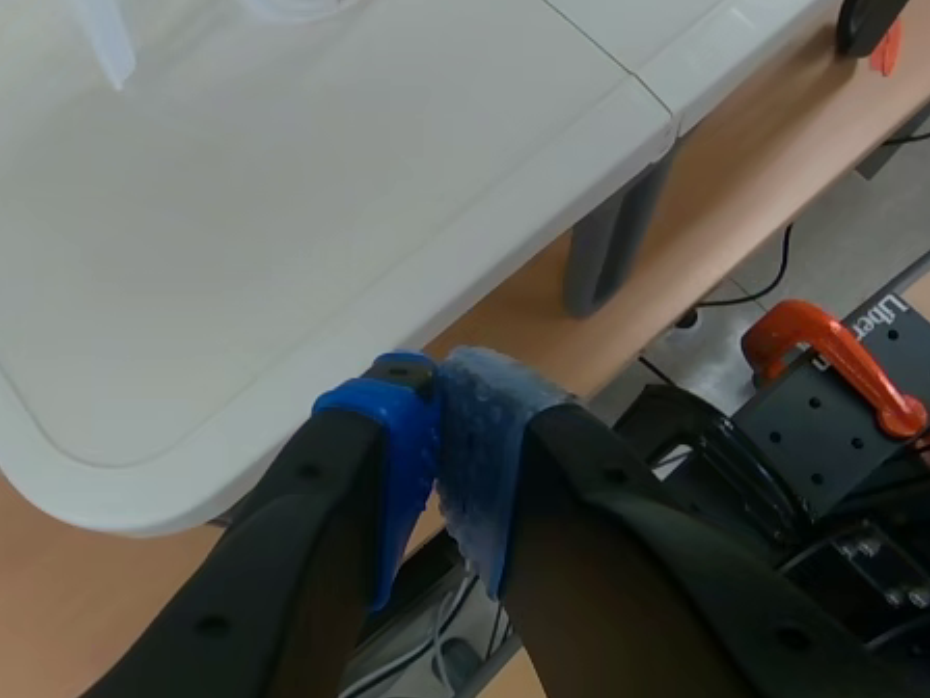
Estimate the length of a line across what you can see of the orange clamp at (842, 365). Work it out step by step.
Physical size ≈ 10.0 cm
Edges: (752, 326), (921, 401)
Apparent size = √((921 - 752)² + (401 - 326)²) = 185 px
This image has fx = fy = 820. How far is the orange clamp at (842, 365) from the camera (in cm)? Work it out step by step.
Depth = focal length · physical size / apparent size = 820 · 10.0 / 185 = 44.3 cm
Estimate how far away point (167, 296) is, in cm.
31.3
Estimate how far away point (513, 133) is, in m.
0.31
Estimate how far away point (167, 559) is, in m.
0.50
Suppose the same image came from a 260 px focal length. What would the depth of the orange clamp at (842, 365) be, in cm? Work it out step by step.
Depth = focal length · physical size / apparent size = 260 · 10.0 / 185 = 14.1 cm
